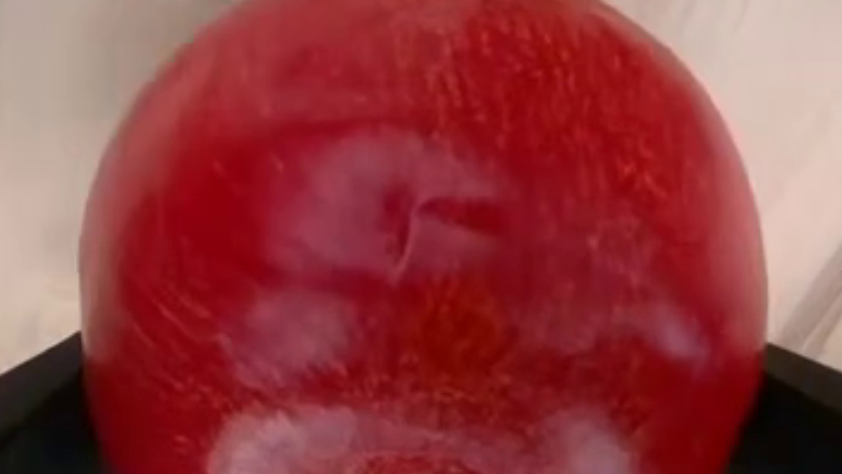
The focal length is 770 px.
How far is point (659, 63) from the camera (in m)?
0.076
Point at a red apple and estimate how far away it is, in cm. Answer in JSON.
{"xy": [424, 276], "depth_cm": 6.7}
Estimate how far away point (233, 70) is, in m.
0.073
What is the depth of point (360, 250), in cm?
6.7
